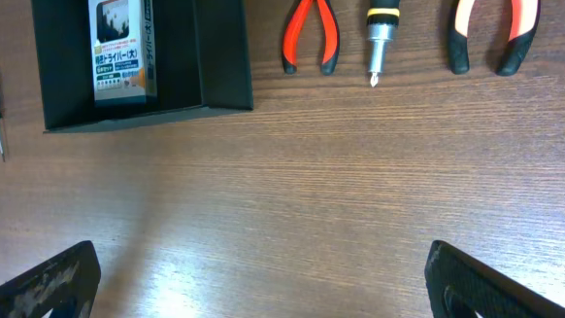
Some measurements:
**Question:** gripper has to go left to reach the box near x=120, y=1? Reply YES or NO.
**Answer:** YES.

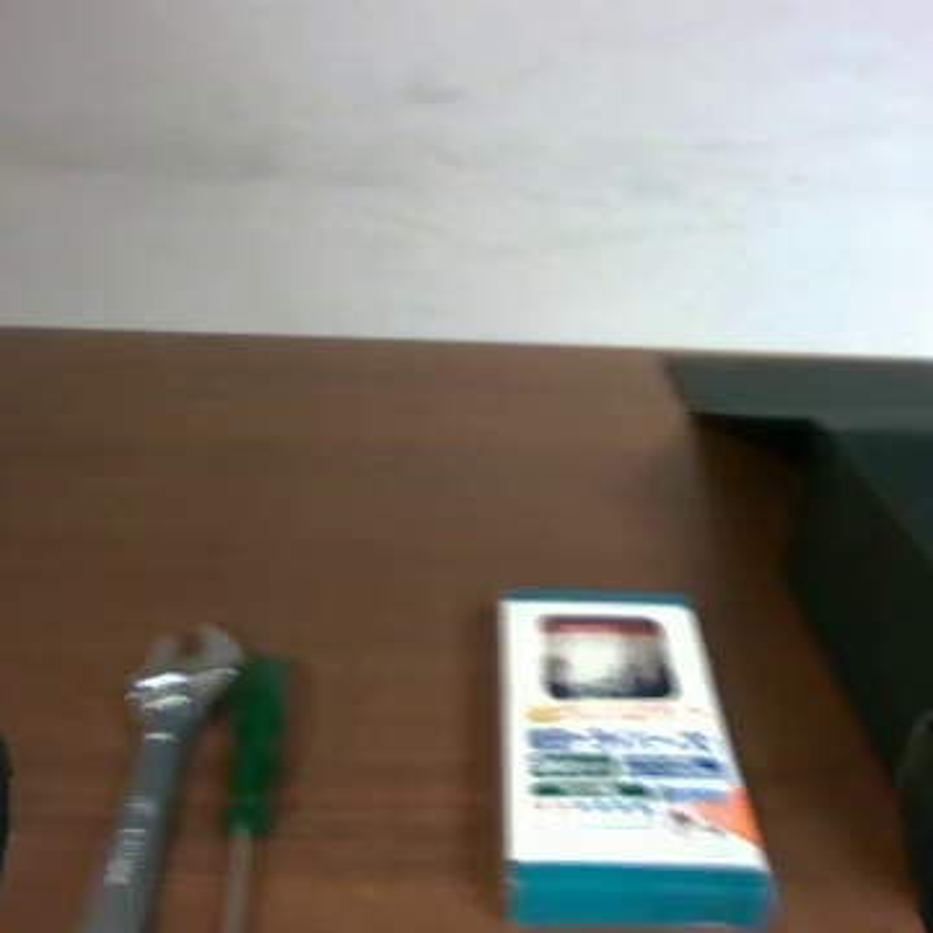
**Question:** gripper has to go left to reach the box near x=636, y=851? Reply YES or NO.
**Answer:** NO.

